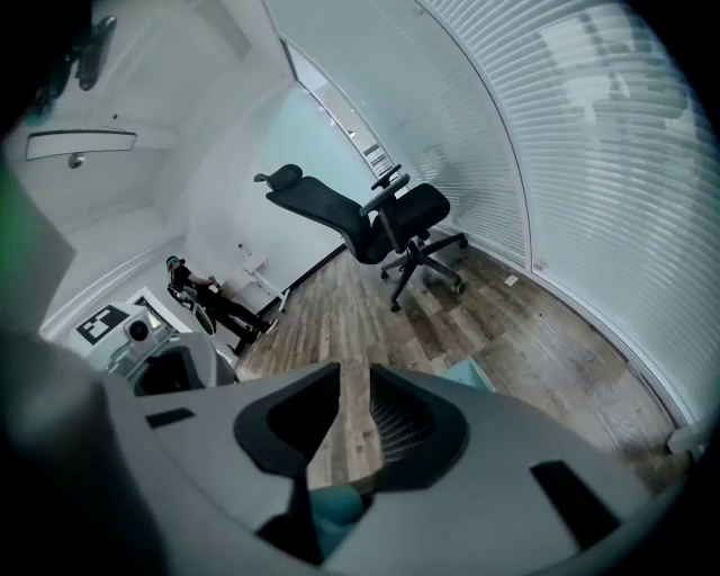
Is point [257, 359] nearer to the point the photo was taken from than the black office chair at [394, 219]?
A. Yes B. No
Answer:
B
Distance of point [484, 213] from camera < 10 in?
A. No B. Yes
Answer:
A
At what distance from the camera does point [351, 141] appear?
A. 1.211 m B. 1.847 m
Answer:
B
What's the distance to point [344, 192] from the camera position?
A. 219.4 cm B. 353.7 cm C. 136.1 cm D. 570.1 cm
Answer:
A
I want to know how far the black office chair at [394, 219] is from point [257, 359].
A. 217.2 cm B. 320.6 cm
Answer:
A
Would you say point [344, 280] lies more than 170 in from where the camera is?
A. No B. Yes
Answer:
A
